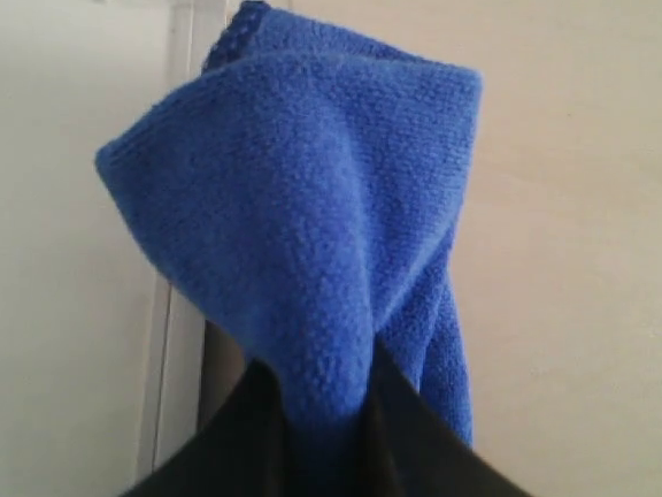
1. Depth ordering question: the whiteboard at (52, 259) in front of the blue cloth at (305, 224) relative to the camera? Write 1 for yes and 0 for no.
0
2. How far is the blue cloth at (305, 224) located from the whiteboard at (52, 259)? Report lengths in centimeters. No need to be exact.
9 centimeters.
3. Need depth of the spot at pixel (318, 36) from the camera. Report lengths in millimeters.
111 millimeters.
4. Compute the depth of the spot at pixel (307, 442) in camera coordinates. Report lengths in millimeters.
87 millimeters.
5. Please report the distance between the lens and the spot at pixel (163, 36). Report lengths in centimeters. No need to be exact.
17 centimeters.
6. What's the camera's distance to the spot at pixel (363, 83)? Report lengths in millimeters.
100 millimeters.
